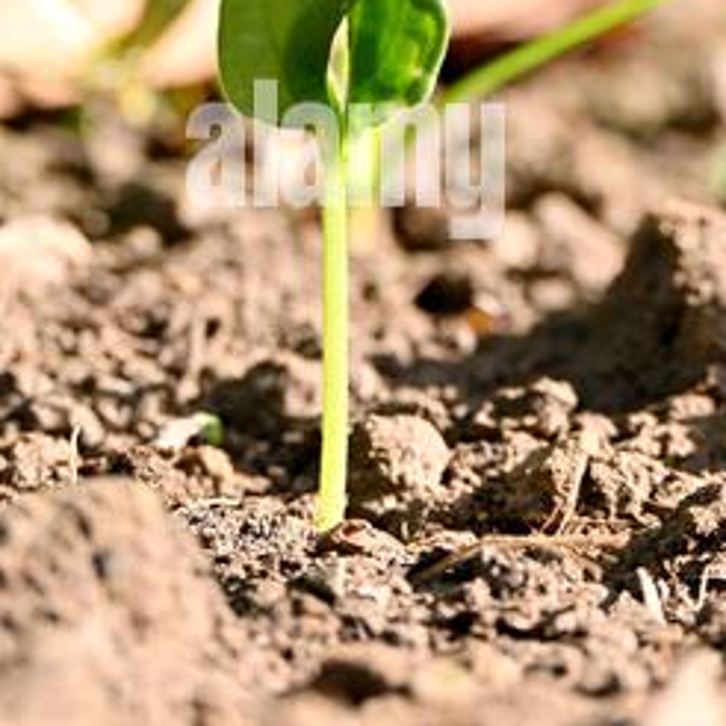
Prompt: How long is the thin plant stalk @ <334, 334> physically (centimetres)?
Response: close to 4.1 cm

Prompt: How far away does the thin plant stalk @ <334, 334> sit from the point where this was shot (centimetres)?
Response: Around 37.0 cm.

